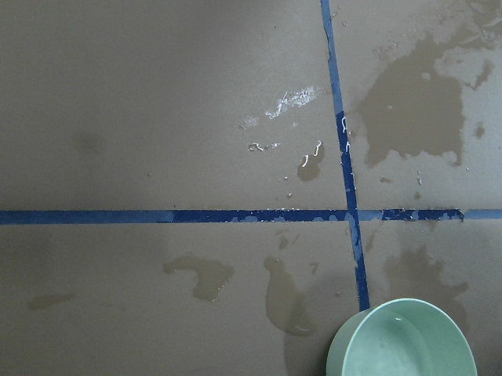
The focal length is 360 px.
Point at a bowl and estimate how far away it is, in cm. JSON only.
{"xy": [400, 337], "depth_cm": 30.8}
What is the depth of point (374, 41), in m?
0.384
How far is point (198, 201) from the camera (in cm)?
29.1
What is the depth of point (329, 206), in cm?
32.4
